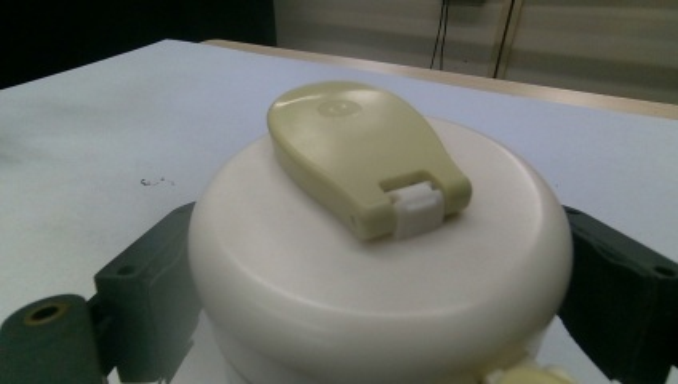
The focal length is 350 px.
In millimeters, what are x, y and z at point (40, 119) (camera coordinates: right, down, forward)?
(-329, -80, 381)

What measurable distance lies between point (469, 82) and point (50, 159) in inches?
18.98

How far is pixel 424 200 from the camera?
0.190 feet

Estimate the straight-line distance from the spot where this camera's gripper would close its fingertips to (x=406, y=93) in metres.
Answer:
0.317

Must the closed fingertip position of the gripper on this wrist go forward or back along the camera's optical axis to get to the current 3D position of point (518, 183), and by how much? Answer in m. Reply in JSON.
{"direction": "back", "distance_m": 0.039}

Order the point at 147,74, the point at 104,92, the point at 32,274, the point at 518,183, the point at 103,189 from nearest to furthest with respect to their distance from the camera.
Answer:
1. the point at 518,183
2. the point at 32,274
3. the point at 103,189
4. the point at 104,92
5. the point at 147,74

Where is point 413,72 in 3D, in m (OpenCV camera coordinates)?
(0.110, -0.175, 0.511)

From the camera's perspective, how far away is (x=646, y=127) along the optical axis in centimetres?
31.7

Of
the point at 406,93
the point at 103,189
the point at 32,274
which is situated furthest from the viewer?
the point at 406,93

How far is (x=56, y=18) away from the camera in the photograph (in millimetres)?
732

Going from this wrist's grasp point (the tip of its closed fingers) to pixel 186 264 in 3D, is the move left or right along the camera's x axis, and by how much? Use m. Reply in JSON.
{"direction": "left", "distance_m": 0.041}

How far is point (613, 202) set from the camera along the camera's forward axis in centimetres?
23.6

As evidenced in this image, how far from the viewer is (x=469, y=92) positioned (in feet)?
1.294

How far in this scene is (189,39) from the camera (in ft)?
3.433

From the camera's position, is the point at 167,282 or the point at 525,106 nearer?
the point at 167,282

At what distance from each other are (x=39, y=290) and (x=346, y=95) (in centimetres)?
21.9

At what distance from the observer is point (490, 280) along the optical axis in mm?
53

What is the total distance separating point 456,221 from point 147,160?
308mm

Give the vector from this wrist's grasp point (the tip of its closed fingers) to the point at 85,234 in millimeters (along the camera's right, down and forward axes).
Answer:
(-178, 22, 119)

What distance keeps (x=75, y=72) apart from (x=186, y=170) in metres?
0.379

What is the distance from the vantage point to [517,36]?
132.2 cm

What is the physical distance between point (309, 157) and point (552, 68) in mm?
1576

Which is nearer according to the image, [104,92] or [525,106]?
[525,106]

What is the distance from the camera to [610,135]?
30.8 centimetres

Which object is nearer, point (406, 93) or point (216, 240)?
point (216, 240)

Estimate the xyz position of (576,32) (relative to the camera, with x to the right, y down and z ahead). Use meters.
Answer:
(0.851, -0.567, 1.233)

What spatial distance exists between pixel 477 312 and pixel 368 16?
1.643 m
